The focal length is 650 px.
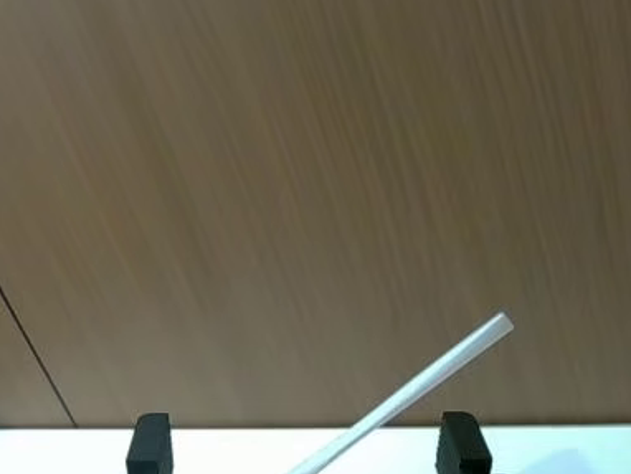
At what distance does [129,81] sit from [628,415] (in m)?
0.41

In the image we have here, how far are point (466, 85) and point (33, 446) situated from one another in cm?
57.9

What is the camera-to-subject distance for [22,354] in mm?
659

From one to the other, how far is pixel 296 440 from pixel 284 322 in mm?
106

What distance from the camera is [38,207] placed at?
1.827ft

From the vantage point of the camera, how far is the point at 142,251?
1.751 feet

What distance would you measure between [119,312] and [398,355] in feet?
0.85

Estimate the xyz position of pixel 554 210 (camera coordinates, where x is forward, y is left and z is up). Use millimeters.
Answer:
(398, -140, 15)

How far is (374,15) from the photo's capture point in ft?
1.27

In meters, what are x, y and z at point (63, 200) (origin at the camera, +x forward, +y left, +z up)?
(0.542, 0.215, 0.031)

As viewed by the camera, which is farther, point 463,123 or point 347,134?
point 347,134

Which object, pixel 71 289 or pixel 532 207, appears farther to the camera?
pixel 71 289

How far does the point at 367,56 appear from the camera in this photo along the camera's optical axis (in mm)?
399

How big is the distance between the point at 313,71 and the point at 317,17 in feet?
0.11

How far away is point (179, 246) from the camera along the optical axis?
51.6cm

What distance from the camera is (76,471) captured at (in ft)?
1.96

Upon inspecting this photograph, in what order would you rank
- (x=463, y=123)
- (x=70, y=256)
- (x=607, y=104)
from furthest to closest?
(x=70, y=256) → (x=463, y=123) → (x=607, y=104)

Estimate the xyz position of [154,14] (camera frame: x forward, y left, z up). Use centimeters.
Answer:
(43.9, 10.8, 14.8)

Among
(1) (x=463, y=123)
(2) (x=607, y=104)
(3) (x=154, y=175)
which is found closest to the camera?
(2) (x=607, y=104)

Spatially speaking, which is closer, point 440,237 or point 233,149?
point 440,237

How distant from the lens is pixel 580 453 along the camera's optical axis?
424 mm

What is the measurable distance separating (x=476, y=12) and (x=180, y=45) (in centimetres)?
19.2

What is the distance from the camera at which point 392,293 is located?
18.21 inches
